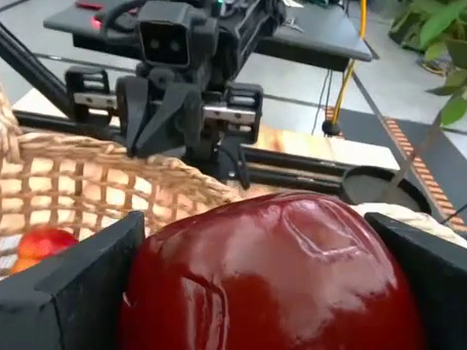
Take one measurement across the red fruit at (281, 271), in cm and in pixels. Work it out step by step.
Physical size ≈ 6.6 cm
Endpoints: (132, 271), (400, 271)
Apparent size = 400 − 132 = 268 px
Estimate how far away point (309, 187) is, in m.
0.570
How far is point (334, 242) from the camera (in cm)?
7.8
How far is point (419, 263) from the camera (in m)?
0.082
